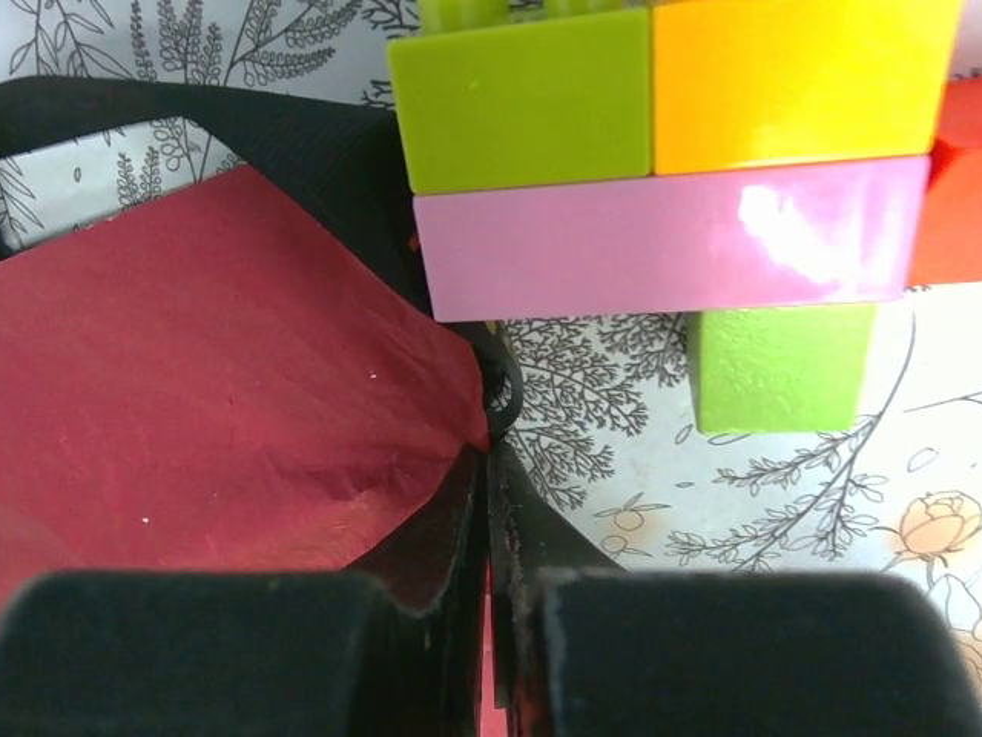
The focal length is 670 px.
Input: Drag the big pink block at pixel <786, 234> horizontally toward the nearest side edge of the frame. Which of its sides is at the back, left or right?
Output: left
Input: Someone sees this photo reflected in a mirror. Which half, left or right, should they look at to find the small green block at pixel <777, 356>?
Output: left
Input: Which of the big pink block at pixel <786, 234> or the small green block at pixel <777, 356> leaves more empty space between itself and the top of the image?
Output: the small green block
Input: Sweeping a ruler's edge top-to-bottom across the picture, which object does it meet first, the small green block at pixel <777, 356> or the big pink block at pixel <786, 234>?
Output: the big pink block
